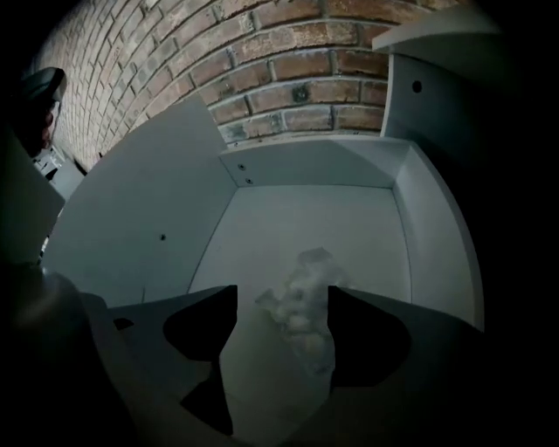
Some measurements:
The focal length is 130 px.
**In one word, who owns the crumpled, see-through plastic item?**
Unknown

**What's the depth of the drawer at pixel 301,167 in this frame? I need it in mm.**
190 millimetres.

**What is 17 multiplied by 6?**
102

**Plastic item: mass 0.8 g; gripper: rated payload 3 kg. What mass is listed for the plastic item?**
0.8 g

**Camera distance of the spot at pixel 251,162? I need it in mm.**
205 millimetres.

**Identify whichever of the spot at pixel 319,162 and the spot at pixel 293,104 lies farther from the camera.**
The spot at pixel 293,104.

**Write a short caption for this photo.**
Gripper above crumpled clear plastic

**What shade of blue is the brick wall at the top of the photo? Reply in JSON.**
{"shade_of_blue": null, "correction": "The brick wall isn't blue; its bricks are mostly reddish-brown, with some greyer ones."}

